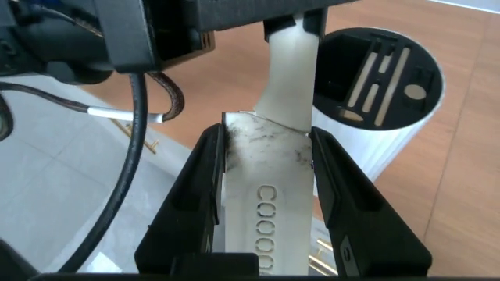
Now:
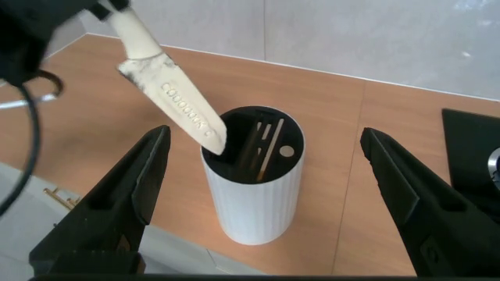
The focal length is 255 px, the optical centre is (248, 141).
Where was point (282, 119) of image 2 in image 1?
[407, 49]
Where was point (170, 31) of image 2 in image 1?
out of view
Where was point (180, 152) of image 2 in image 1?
[246, 86]
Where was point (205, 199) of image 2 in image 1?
hidden
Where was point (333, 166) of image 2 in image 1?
[433, 121]
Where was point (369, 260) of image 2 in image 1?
[472, 237]
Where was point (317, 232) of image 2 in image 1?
[407, 195]
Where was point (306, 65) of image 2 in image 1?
out of view
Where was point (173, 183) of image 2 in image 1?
hidden
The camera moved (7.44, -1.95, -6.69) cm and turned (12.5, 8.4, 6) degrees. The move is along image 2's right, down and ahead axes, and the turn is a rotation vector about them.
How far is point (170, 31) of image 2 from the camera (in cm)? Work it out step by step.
Same point in image 1: out of view, so can't triangulate
Depth by eye ≈ 89.1 cm
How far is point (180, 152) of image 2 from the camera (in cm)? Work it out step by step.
Same point in image 1: (246, 86)
Lens distortion: small
Without the rotation = (246, 86) rotated by (-12.5, -8.4, -6) degrees = (206, 145)
Parallax in x = 206 − 180 = 26 px
Pixels from centre = 206 − 248 = -42 px
Depth = (focal length × move right − pixels from centre × move ahead) / parallax = (255 × 7.44 − (-42) × (-6.69)) / 26 = (1897.2 − 280.98) / 26 = 1616.22 / 26 = 62.2 cm
